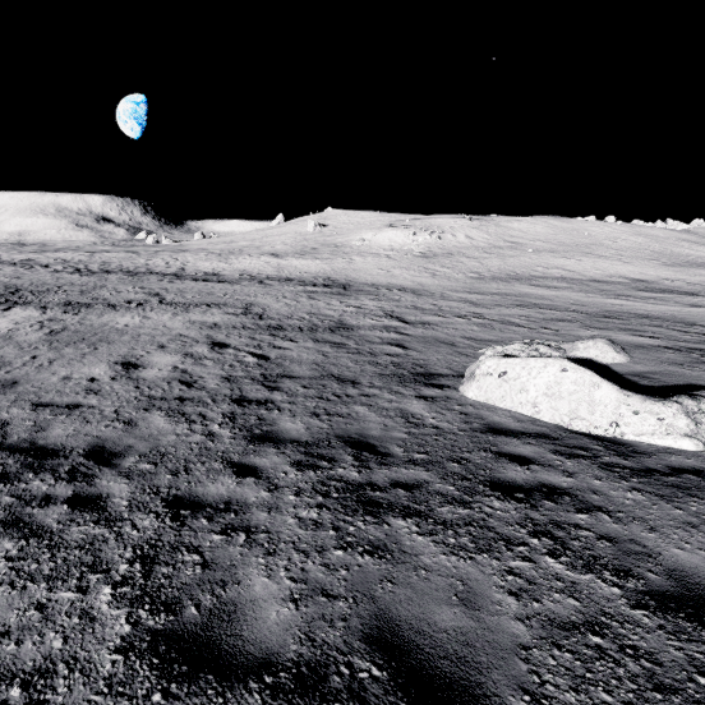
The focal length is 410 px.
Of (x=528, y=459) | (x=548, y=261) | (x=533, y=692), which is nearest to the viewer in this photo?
(x=533, y=692)

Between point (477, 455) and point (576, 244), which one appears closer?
point (477, 455)

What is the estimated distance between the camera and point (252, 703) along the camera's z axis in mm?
2719

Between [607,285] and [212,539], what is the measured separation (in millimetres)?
39278

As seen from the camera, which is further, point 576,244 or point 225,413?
point 576,244

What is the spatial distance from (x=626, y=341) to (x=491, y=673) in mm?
16678

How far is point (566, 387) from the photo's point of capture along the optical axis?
26.2ft

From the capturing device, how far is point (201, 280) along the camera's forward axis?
112 feet

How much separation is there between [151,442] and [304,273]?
34749mm

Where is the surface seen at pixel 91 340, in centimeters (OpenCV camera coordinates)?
(-920, -45, 1445)

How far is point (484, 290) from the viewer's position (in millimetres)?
32019

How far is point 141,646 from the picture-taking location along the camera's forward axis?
3132mm

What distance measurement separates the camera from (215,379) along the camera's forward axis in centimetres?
1065

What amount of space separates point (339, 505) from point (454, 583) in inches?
66.8

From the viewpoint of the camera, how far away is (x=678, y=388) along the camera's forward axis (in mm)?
10236

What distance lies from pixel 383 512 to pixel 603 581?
2224 mm

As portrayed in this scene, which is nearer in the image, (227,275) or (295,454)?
(295,454)

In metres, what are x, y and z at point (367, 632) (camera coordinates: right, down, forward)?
(0.12, 2.17, 3.24)

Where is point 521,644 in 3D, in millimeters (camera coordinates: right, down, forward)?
(1275, 2191, 3135)

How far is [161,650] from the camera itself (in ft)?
10.2

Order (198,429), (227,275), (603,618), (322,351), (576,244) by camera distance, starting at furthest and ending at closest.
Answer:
(576,244), (227,275), (322,351), (198,429), (603,618)

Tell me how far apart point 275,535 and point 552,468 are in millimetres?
4081

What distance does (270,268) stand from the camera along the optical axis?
143 feet
